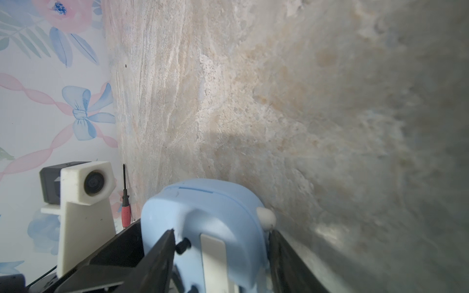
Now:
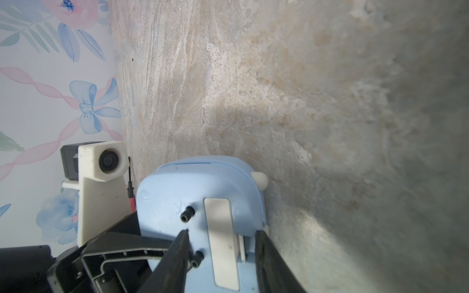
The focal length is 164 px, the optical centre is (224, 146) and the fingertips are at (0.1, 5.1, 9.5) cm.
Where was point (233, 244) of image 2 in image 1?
[228, 290]
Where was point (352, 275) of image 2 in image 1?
out of view
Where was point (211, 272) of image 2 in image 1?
out of view
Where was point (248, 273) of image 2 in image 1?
out of view
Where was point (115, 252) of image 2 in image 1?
[95, 288]
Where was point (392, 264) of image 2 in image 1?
out of view
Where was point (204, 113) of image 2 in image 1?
[198, 128]
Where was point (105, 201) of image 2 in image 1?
[88, 225]
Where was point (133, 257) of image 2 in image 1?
out of view
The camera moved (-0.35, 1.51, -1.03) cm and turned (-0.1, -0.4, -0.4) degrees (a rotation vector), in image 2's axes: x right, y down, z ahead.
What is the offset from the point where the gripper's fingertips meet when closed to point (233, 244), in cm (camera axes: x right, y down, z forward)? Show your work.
In image 1: (228, 290)
Lens distortion: small
Without the rotation = (228, 290) rotated by (0.1, 0.4, 0.4) degrees = (228, 290)
Shift in y = 290 - 244 = 46 px
Pixels from centre = 290 - 146 = 144 px
Depth = (focal length * move down - pixels from centre * move ahead) / shift = (164 * 1.51 - 144 * (-1.03)) / 46 = (247.64 - (-148.32)) / 46 = 395.96 / 46 = 8.6 cm
Right of the camera ~ 0.5 cm
Down from the camera ~ 4.8 cm
Offset = (right, down, depth) - fingertips = (0.5, 4.8, 8.6) - (0.1, 5.1, 9.5) = (0.4, -0.3, -0.9) cm
Would closing now pinch that exact spot? yes
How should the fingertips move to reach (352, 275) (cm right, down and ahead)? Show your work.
In image 1: out of view, so can't triangulate
Depth ~ 8.9 cm
Right of the camera ~ 7.0 cm
Down from the camera ~ 6.6 cm
Offset = (right, down, depth) - fingertips = (7.0, 6.6, 8.9) - (0.1, 5.1, 9.5) = (6.9, 1.5, -0.6) cm
Would closing now pinch that exact spot? no
